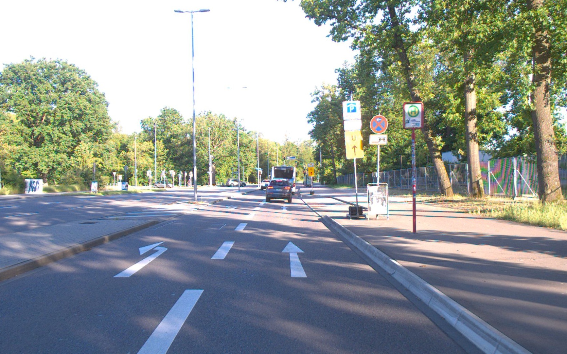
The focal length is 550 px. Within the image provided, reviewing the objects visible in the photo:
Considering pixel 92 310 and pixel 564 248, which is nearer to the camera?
pixel 92 310

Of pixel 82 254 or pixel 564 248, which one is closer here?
pixel 564 248

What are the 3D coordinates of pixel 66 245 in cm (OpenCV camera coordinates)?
(-437, 132, 1102)

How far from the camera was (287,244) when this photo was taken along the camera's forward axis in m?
12.5

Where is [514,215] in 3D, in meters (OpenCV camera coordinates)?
(6.97, 1.11, 16.51)

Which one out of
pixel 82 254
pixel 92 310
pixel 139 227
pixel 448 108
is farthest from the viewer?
pixel 448 108

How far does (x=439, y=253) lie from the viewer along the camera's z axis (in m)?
9.75

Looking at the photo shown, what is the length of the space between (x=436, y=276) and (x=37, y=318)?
5006 mm

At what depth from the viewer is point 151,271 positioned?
28.6 feet

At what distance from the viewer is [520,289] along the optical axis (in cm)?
659

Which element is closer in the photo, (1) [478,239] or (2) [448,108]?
(1) [478,239]

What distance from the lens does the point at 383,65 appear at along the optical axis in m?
31.1

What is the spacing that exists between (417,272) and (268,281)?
214 centimetres

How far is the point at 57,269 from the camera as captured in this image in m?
8.82

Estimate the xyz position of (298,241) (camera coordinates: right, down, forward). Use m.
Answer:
(0.35, 1.48, 13.09)

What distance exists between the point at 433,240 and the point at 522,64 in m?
8.53

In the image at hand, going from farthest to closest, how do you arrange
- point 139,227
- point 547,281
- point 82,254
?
point 139,227 > point 82,254 > point 547,281

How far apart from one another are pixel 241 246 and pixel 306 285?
180 inches

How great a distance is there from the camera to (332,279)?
817 cm

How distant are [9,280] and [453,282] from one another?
6227 millimetres

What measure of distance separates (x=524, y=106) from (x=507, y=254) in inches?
404

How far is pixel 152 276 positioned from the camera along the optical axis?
27.2 feet

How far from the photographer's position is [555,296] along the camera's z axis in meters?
6.14
